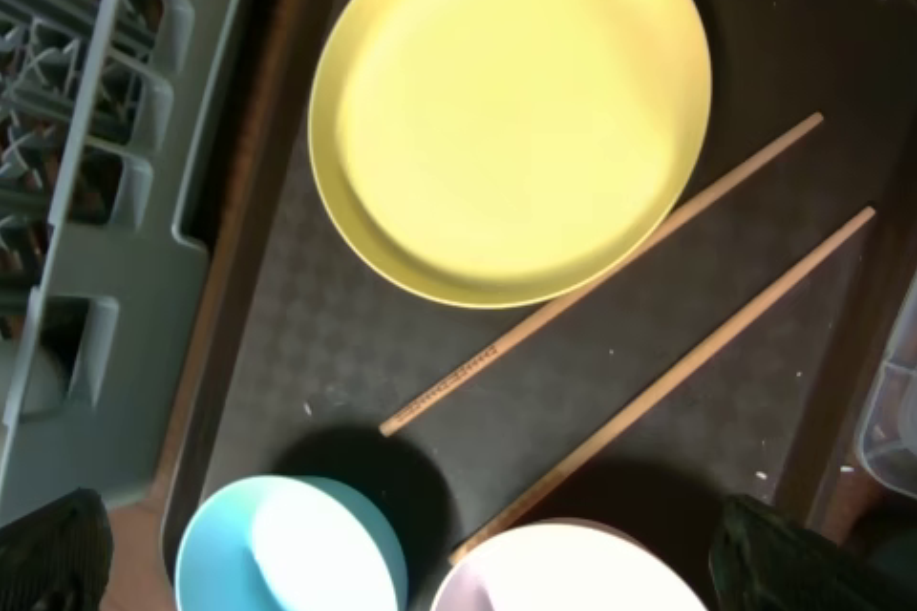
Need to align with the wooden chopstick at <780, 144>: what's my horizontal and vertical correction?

Needs 158 millimetres right and 31 millimetres up to point at the wooden chopstick at <780, 144>.

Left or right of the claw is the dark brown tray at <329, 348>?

That's left.

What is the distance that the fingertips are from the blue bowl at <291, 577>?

Something like 271 millimetres.

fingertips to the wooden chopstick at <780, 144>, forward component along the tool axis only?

I'd say 196 millimetres.

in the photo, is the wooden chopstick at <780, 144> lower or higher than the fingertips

The wooden chopstick at <780, 144> is higher in the photo.

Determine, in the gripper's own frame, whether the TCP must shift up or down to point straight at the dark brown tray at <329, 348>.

To aim directly at the dark brown tray at <329, 348>, the end effector must shift, in its own frame, down.

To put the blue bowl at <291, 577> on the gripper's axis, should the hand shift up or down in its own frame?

In the gripper's frame, pointing straight at the blue bowl at <291, 577> requires the gripper to move down.

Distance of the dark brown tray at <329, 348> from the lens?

Roughly 331 millimetres from the viewpoint.

